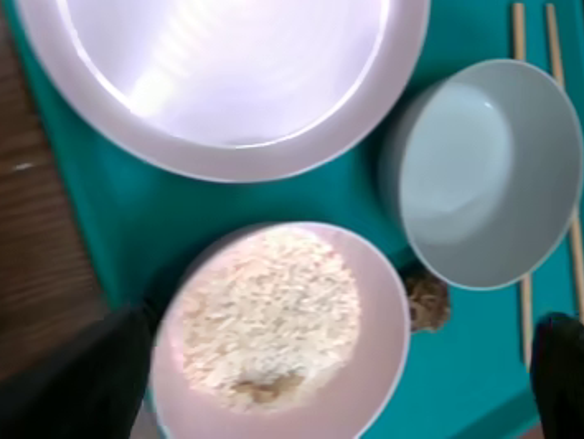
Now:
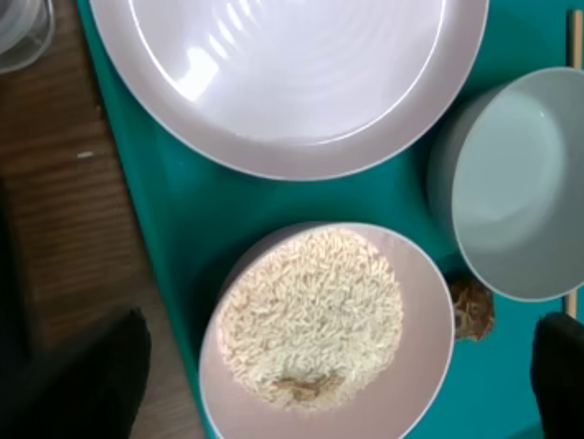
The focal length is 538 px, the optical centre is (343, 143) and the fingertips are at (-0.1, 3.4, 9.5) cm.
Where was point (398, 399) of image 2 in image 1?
[358, 395]
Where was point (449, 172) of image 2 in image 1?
[397, 167]
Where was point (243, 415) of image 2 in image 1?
[201, 421]
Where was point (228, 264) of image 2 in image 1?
[179, 271]
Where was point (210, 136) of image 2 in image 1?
[154, 142]
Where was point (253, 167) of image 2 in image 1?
[200, 171]
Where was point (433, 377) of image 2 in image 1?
[389, 372]
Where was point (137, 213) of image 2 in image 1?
[81, 224]
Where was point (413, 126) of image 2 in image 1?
[360, 122]
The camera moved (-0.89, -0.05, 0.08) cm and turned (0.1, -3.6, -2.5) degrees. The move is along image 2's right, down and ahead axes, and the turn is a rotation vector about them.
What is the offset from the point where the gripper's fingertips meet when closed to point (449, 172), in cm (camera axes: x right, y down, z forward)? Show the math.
Same point in image 1: (397, 167)
Lens distortion: small
Corrected for the turn = (397, 167) rotated by (-0.1, 3.6, 2.5) degrees = (430, 171)
Shift in x = 430 - 449 = -19 px
Pixels from centre = 430 - 343 = 87 px
Depth = (focal length · move right - pixels from centre · move ahead) / shift = (538 · (-0.89) - 87 · 0.08) / (-19) = (-478.82 - 6.96) / (-19) = -485.78 / (-19) = 25.6 cm
Right of the camera = (x - centre x) · depth / focal length = (449 - 343) · 25.6 / 538 = 5.0 cm
Down from the camera = (y - centre y) · depth / focal length = (172 - 143) · 25.6 / 538 = 1.4 cm
Offset = (right, down, depth) - fingertips = (5.0, 1.4, 25.6) - (-0.1, 3.4, 9.5) = (5.1, -2.0, 16.1) cm
Between the fingers? no
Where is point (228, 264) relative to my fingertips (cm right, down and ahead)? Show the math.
Same point in image 1: (179, 271)
Lens distortion: small
Corrected for the turn = (179, 271) rotated by (-0.1, 3.6, 2.5) degrees = (210, 263)
Shift in x = 210 - 228 = -18 px
Pixels from centre = 210 - 343 = -133 px
Depth = (focal length · move right - pixels from centre · move ahead) / shift = (538 · (-0.89) - (-133) · 0.08) / (-18) = (-478.82 - (-10.64)) / (-18) = -468.18 / (-18) = 26.0 cm
Right of the camera = (x - centre x) · depth / focal length = (228 - 343) · 26.0 / 538 = -5.6 cm
Down from the camera = (y - centre y) · depth / focal length = (264 - 143) · 26.0 / 538 = 5.8 cm
Offset = (right, down, depth) - fingertips = (-5.6, 5.8, 26.0) - (-0.1, 3.4, 9.5) = (-5.5, 2.4, 16.5) cm
Between the fingers? no
